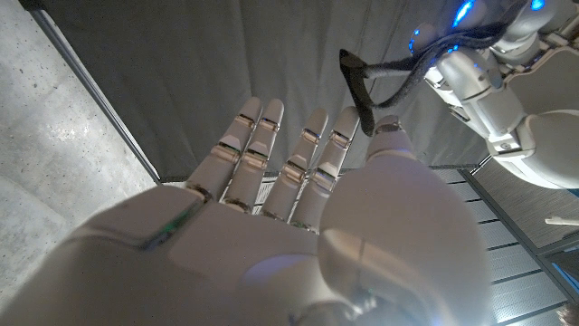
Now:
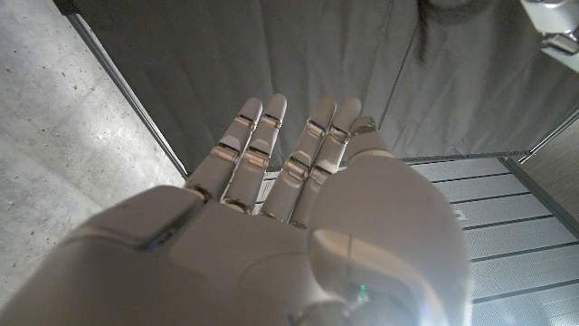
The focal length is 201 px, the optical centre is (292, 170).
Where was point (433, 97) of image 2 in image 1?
[400, 113]
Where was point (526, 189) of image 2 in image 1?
[478, 196]
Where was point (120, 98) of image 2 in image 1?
[87, 97]
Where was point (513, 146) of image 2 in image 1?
[466, 159]
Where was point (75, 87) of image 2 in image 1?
[35, 85]
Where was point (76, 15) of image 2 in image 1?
[40, 11]
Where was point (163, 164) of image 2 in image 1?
[133, 168]
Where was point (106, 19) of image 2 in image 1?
[75, 17]
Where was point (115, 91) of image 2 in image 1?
[81, 89]
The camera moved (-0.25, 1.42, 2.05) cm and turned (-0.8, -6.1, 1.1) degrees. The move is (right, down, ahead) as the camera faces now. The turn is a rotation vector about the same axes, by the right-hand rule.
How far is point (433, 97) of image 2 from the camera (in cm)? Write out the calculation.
Match in image 1: (400, 113)
Lens distortion: small
Without the rotation = (400, 113) rotated by (0.8, 6.1, -1.1) degrees = (429, 104)
Disparity in y = 104 - 97 = 7 px, too small to triangulate
Depth by eye ≈ 65.5 cm
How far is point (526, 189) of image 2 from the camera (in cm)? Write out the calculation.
Match in image 1: (478, 196)
Lens distortion: small
Without the rotation = (478, 196) rotated by (0.8, 6.1, -1.1) degrees = (522, 192)
Disparity in x = 522 - 526 = -4 px, too small to triangulate
Depth by eye ≈ 165.2 cm
